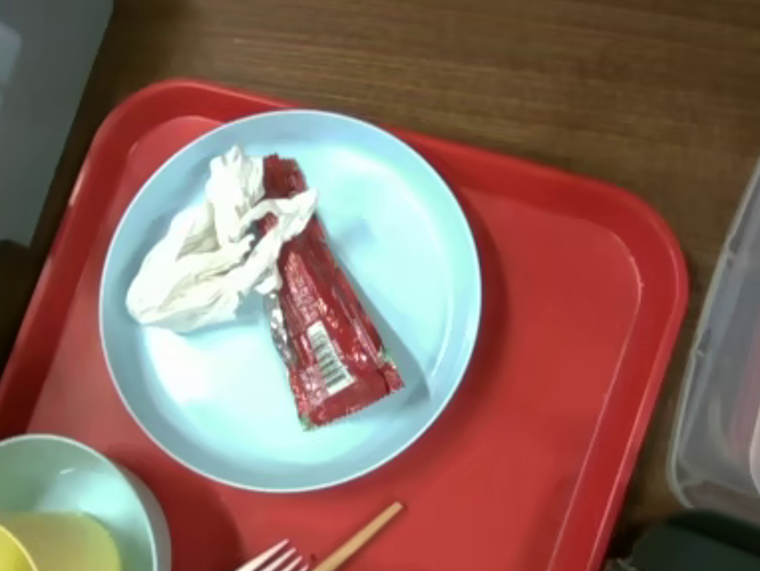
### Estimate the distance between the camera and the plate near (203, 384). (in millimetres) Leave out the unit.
325

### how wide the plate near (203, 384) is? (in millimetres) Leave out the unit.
184

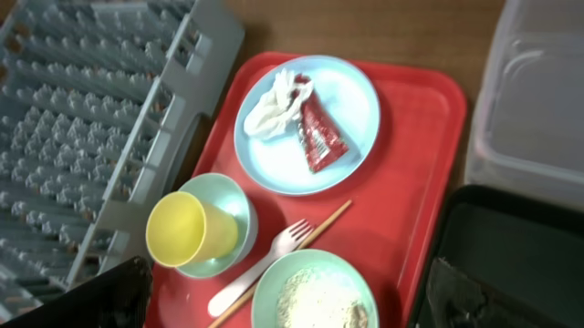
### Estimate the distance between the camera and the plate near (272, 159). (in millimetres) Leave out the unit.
378

